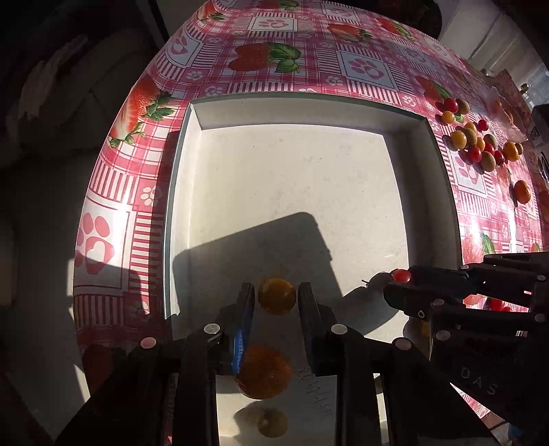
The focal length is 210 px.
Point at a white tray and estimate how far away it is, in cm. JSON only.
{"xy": [443, 178], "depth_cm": 13.4}
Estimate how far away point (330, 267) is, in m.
0.148
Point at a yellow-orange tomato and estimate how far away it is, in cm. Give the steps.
Position in the image: (276, 296)
Endpoints: (269, 313), (284, 279)
Size in the image = sqrt((284 - 269)^2 + (313 - 279)^2) = 37 px
Actual size ≈ 2.3 cm
Distance = focal length * actual size / size in the image = 210 * 2.3 / 37 = 13.1 cm
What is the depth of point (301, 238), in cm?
15.1
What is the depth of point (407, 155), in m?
0.167
